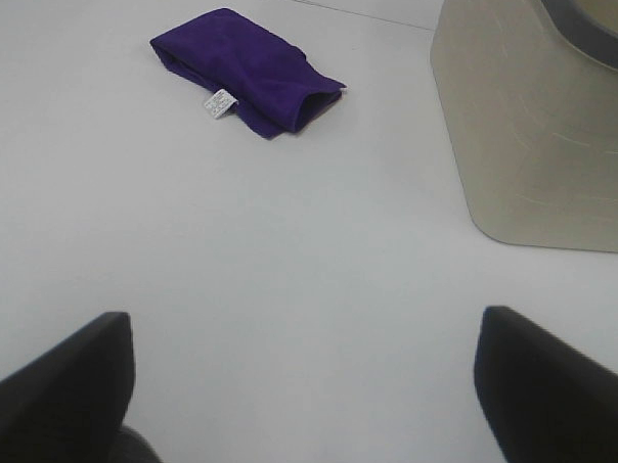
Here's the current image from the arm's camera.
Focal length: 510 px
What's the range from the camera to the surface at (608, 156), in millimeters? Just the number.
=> 356
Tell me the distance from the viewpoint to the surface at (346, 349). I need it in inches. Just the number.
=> 14.6
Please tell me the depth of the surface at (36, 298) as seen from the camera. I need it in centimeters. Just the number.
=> 36.0
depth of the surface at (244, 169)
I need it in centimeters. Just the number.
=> 46.4
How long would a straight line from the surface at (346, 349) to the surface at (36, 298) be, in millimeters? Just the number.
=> 220
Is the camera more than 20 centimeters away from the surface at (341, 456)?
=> yes
